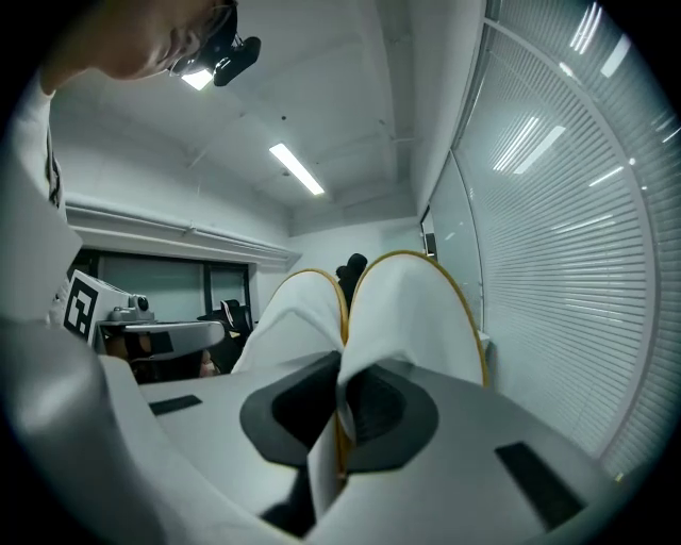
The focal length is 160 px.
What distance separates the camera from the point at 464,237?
1194 mm

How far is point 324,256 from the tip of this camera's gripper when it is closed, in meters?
3.474

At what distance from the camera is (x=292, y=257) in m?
3.771

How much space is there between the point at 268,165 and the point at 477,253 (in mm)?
3124

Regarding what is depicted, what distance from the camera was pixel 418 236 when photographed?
291.2cm

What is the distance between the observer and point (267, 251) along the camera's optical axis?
3062 millimetres

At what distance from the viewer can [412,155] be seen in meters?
2.331

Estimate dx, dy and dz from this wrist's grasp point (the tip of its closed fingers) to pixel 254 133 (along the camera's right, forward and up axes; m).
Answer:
(-1.198, 1.527, 1.968)

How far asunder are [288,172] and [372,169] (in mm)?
1634

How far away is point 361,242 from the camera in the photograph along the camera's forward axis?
3277 millimetres

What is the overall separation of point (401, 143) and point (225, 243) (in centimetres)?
323.9

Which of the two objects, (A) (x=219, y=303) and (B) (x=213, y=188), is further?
(A) (x=219, y=303)

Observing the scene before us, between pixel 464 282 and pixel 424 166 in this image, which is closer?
pixel 464 282

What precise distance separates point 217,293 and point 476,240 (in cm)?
352.8

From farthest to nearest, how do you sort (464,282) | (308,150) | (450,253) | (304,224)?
(304,224) → (308,150) → (450,253) → (464,282)

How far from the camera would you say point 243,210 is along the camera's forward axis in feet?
8.557

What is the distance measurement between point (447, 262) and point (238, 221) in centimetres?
328.7

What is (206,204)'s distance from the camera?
1.937 m

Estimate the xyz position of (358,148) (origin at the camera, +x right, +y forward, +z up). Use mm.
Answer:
(244, 2231, 2027)

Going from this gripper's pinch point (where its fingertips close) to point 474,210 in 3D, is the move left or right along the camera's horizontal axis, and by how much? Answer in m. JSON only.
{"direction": "right", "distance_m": 0.984}

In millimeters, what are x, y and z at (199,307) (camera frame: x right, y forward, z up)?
(-2294, 2056, -538)

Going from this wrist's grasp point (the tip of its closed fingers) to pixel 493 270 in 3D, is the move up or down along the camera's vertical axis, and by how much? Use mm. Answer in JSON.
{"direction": "up", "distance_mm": 70}

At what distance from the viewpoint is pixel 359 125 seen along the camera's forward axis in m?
1.773

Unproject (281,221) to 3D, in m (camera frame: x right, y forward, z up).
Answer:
(-1.466, 3.615, 1.229)

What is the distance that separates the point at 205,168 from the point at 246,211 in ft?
3.399

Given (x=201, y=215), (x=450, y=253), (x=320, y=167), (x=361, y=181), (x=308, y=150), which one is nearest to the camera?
(x=450, y=253)

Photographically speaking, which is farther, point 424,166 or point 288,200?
point 288,200
